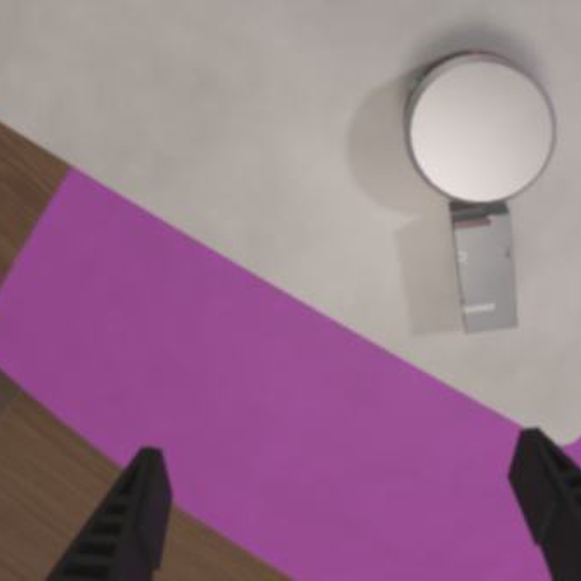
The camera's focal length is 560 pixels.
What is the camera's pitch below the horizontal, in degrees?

58°.

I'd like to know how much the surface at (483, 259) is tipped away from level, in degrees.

0°.

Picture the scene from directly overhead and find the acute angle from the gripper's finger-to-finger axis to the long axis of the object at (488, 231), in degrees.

78°.

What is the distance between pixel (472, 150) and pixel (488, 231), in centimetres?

5.0 cm.

